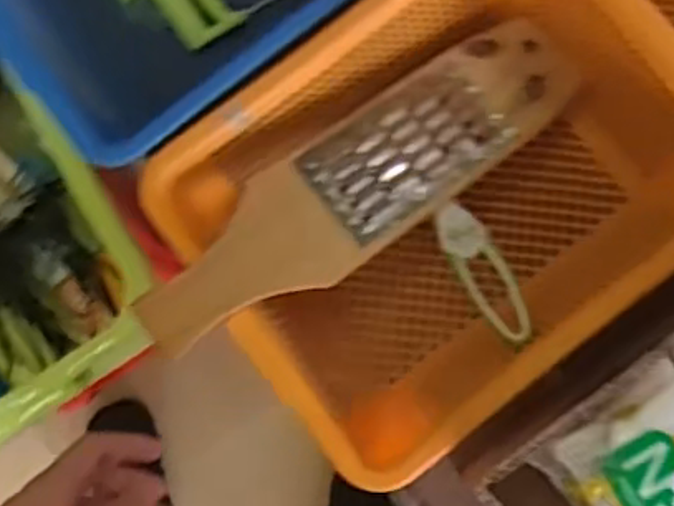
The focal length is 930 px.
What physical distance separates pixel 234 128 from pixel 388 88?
129mm

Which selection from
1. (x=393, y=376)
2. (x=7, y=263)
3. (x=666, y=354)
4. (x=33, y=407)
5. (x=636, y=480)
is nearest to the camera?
(x=636, y=480)

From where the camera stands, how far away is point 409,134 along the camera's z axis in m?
0.68

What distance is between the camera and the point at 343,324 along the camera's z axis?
2.473 feet

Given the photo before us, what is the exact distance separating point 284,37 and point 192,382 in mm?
951

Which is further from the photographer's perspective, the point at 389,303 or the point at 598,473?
the point at 389,303

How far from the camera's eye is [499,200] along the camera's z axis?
2.631 ft

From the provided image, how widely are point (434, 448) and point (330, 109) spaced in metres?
0.28

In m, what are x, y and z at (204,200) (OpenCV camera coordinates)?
(-0.099, -0.039, 0.695)

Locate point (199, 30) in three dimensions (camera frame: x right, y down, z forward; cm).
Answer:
(-11.7, -18.9, 79.0)

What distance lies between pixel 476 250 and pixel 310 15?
8.46 inches

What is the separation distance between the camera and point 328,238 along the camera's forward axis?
2.184 feet

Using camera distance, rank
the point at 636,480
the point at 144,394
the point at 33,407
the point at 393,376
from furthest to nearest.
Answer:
the point at 144,394 > the point at 33,407 > the point at 393,376 > the point at 636,480

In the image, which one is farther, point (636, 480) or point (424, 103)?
point (424, 103)

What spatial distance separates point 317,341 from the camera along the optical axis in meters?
0.75

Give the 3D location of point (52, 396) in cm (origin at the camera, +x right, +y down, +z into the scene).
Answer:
(-29.0, 14.6, 95.4)

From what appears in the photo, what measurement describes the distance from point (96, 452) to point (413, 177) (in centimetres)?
29.2

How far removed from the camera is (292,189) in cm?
66.7

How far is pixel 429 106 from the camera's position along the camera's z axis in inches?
27.62

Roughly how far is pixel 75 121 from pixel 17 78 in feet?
0.22

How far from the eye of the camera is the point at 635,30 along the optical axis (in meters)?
0.67

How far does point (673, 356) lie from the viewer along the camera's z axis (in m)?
0.66

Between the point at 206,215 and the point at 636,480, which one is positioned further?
the point at 206,215
